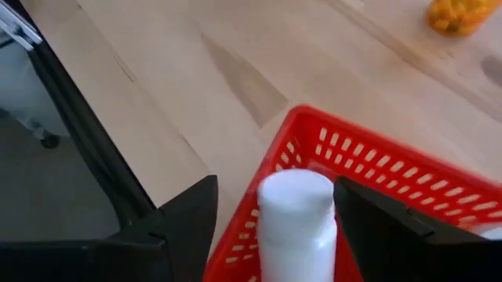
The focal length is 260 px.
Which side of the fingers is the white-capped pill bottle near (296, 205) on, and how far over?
7 millimeters to the right

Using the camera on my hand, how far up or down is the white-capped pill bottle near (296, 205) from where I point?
9 millimeters down

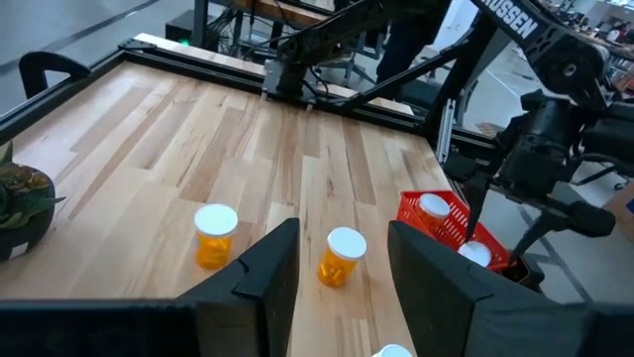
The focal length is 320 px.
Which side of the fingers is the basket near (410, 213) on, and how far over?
127 millimeters to the right

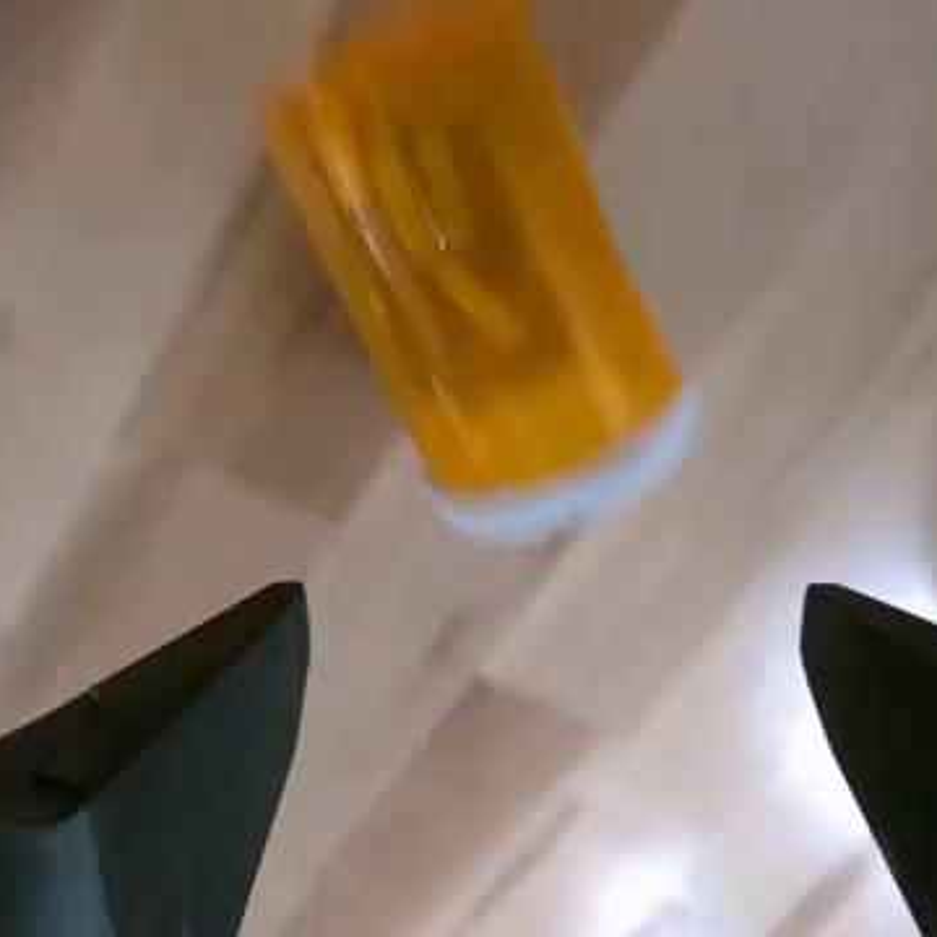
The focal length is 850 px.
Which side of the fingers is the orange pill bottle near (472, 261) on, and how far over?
13 millimeters to the left

